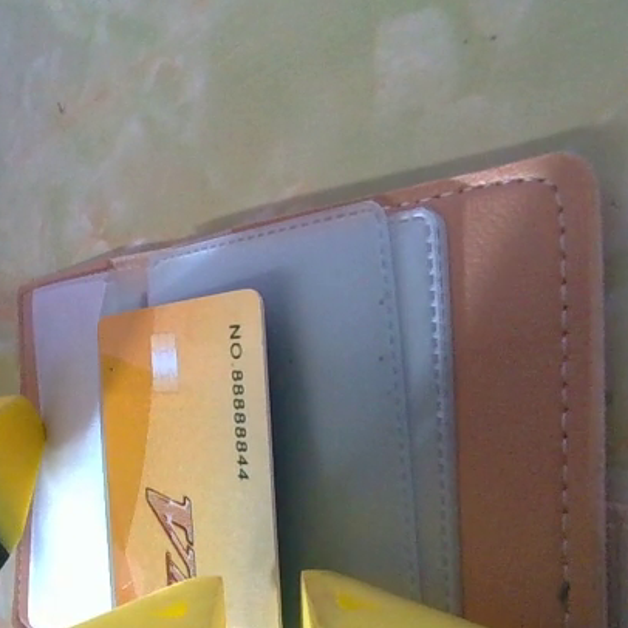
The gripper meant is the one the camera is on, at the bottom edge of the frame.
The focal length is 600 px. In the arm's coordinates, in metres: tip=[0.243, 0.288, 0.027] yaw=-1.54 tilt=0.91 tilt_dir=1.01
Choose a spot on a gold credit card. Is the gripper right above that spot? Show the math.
Gold credit card: at (186, 402)
Spot straight below the gripper: (277, 596)
Gap right in the picture ~ -0.020 m
Gap up in the picture ~ 0.031 m
Picture right, in the arm's axes = (cos(yaw), sin(yaw)) = (cos(-1.54), sin(-1.54)) = (0.031, -1.000)
Picture up, in the arm's axes = (-sin(yaw), cos(yaw)) = (1.000, 0.031)
Move = gap right * picture right + gap up * picture up = -0.020 * (0.031, -1.000) + 0.031 * (1.000, 0.031) = (0.030, 0.021) m
Target = tip + move = (0.243, 0.288) + (0.030, 0.021) = (0.273, 0.309) m
Length of the move = sqrt(0.030**2 + 0.021**2) = 0.037 m
Lined up (within 0.02 m)? 0.037 >= 0.02, so no
